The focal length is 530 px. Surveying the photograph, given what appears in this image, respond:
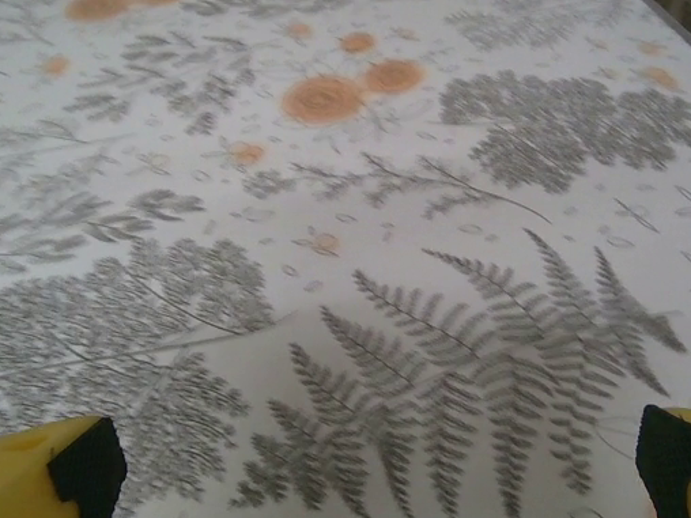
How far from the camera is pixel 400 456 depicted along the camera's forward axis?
164mm

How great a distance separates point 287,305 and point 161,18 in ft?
0.75

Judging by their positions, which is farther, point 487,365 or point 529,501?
point 487,365

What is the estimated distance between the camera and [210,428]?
0.17 meters

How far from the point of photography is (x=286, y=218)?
0.22 metres

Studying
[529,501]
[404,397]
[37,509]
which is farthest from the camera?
[404,397]

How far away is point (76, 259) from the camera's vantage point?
21.7 centimetres

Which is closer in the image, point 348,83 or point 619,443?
point 619,443

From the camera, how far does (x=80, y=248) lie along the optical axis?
22.0 cm

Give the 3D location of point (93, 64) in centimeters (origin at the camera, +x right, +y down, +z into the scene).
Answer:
(-14.2, -11.0, 30.0)

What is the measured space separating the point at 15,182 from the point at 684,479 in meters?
0.27

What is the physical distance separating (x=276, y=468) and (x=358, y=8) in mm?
272

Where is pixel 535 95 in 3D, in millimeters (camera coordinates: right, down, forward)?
(98, -84, 265)

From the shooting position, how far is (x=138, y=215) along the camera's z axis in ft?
0.75

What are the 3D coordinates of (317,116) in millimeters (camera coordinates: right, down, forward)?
(-14, -71, 263)

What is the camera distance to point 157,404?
17.9 cm

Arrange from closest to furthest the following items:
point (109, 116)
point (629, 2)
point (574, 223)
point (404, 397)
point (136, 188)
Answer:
point (404, 397)
point (574, 223)
point (136, 188)
point (109, 116)
point (629, 2)

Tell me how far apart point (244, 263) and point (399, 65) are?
0.484ft

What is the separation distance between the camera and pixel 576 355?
7.07 inches

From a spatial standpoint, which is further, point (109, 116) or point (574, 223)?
point (109, 116)

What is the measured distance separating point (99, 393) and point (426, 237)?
13.0 centimetres

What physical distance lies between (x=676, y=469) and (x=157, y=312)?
170mm

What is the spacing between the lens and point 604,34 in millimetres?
296
